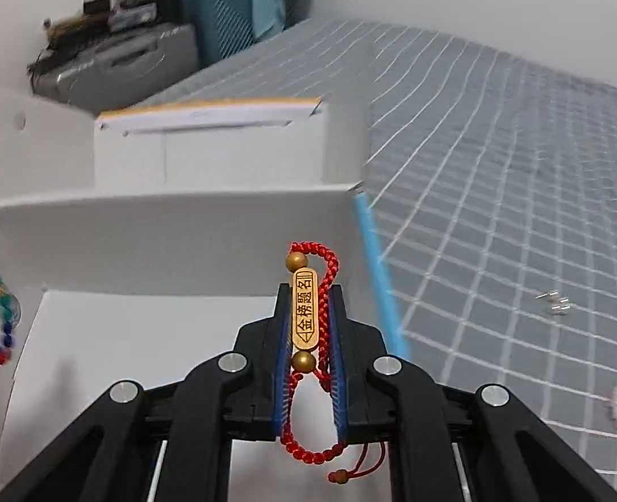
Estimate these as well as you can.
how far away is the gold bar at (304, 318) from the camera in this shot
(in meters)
The range from the camera to the gold bar at (304, 318) is 0.104 m.
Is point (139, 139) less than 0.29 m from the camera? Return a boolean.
False
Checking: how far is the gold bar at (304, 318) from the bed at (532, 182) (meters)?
The 3D distance between the gold bar at (304, 318) and the bed at (532, 182) comes to 0.531 m.
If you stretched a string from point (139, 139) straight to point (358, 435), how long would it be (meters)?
The distance separating point (139, 139) and point (358, 435) is roughly 0.481 m.
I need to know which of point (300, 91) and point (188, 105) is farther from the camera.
Between point (300, 91) and point (188, 105), the greater distance from the camera belongs to point (300, 91).
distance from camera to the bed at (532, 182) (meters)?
The z-distance from the camera to the bed at (532, 182) is 0.473 m.
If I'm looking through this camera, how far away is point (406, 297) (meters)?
By my estimate, point (406, 297) is 0.321 m from the camera.
